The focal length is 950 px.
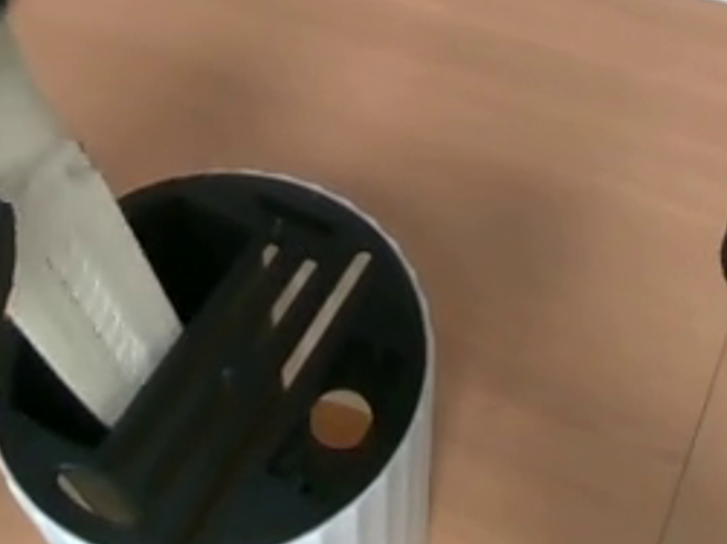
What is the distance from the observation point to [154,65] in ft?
2.296

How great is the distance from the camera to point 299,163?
2.089 ft

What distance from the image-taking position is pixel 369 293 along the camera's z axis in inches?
12.43

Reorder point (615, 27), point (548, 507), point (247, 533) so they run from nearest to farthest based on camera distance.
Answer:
point (247, 533) → point (548, 507) → point (615, 27)

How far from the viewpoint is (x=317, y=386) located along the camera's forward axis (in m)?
0.297

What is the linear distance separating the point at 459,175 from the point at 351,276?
32.5 cm

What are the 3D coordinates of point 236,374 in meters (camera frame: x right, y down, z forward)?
(-0.041, 0.032, 0.299)

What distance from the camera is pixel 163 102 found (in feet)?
2.223

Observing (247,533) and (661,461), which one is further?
(661,461)

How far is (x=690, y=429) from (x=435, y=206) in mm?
204

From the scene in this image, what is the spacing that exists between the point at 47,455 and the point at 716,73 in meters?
0.564

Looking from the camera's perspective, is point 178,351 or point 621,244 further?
point 621,244

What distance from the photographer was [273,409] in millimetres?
293

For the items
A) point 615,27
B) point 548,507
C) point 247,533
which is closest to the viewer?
point 247,533

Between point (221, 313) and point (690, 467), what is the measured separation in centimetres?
31.4

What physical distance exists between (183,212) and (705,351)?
34.3 centimetres

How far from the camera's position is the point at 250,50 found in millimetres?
708

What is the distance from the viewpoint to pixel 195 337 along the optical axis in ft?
0.995

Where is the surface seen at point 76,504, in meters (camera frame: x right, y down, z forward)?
(-0.084, 0.068, 0.273)

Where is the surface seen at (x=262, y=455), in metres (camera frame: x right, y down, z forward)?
(-0.031, 0.056, 0.286)

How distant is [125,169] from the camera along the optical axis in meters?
0.636

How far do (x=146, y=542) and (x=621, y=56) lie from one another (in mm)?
544

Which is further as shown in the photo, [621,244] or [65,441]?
[621,244]
